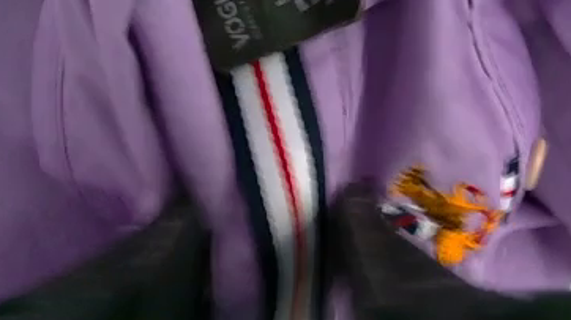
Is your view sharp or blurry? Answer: Somewhat blurry, especially near the bottom
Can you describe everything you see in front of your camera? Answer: A rumpled piece of fabric, apparently a garment, fills the view. A striped band runs down the middle from a dark label at the top, and a colourful embroidered patch sits to the right. Dark, blurry shapes, probably my gripper, show at the bottom.
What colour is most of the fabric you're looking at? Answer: Light purple
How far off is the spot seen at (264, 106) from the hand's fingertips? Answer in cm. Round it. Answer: Roughly 3 cm.
